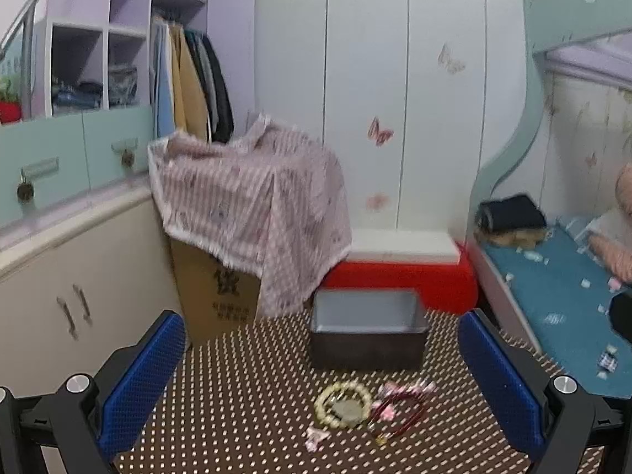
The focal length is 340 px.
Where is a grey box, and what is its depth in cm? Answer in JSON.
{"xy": [376, 329], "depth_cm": 38.2}
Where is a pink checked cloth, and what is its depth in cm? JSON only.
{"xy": [262, 203], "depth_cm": 99.5}
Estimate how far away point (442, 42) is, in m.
1.45
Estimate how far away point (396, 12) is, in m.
1.43
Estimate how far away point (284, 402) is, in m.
0.35
